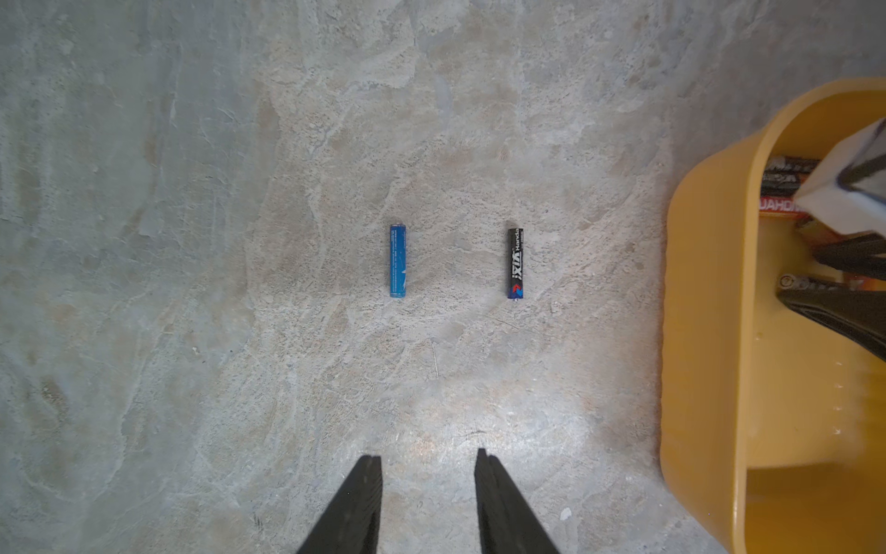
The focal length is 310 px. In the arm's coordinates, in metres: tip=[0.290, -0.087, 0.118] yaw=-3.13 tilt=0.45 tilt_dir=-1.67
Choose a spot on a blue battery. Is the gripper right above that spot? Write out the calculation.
Blue battery: pixel (398, 229)
Spot straight below the gripper: (424, 365)
Error right in the image ≈ -0.016 m
Error up in the image ≈ 0.081 m
Image right, in the arm's axes = (cos(yaw), sin(yaw)) = (cos(-3.13), sin(-3.13)) = (-1.000, -0.012)
Image up, in the arm's axes = (-sin(yaw), cos(yaw)) = (0.012, -1.000)
Move = error right × image right + error up × image up = -0.016 × (-1.000, -0.012) + 0.081 × (0.012, -1.000) = (0.017, -0.081) m
Target = tip + move = (0.290, -0.087) + (0.017, -0.081) = (0.307, -0.168) m
Distance to move = √(0.017² + (-0.081)²) = 0.083 m
Lined up (within 0.02 m)? 0.083 ≥ 0.02, so no
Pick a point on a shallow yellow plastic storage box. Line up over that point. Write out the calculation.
Shallow yellow plastic storage box: pixel (773, 391)
Spot straight below the gripper: (424, 365)
Error right in the image ≈ 0.236 m
Error up in the image ≈ -0.020 m
Image right, in the arm's axes = (cos(yaw), sin(yaw)) = (cos(-3.13), sin(-3.13)) = (-1.000, -0.012)
Image up, in the arm's axes = (-sin(yaw), cos(yaw)) = (0.012, -1.000)
Move = error right × image right + error up × image up = 0.236 × (-1.000, -0.012) + (-0.020) × (0.012, -1.000) = (-0.236, 0.017) m
Target = tip + move = (0.290, -0.087) + (-0.236, 0.017) = (0.054, -0.070) m
Distance to move = √((-0.236)² + 0.017²) = 0.237 m
Lined up already (within 0.02 m)? 0.237 ≥ 0.02, so no
